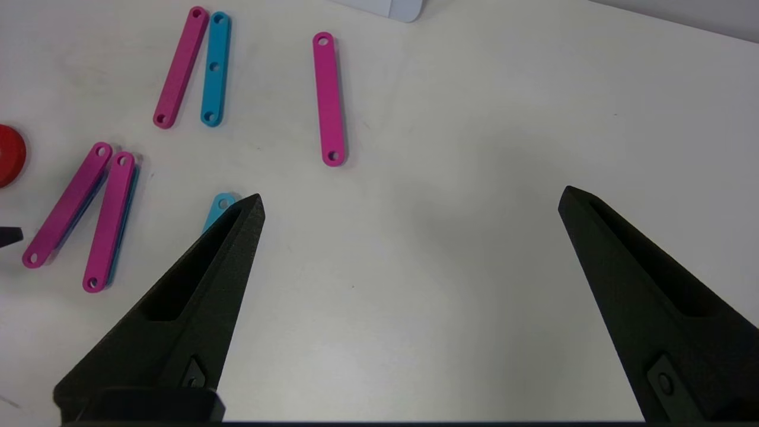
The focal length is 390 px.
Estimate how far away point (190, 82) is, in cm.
37.9
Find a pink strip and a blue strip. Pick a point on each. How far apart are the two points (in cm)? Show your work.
Pink strip: pixel (72, 200), depth ≈ 35.4 cm
Blue strip: pixel (220, 31), depth ≈ 37.4 cm
Offset across the image ≈ 21.0 cm
Depth offset = 37.4 - 35.4 = 2.0 cm
Straight-line distance = √(offset across the image² + depth offset²) = √(21.0² + 2.0²) = 21.1 cm
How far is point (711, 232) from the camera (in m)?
0.32
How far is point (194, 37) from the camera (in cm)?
37.5
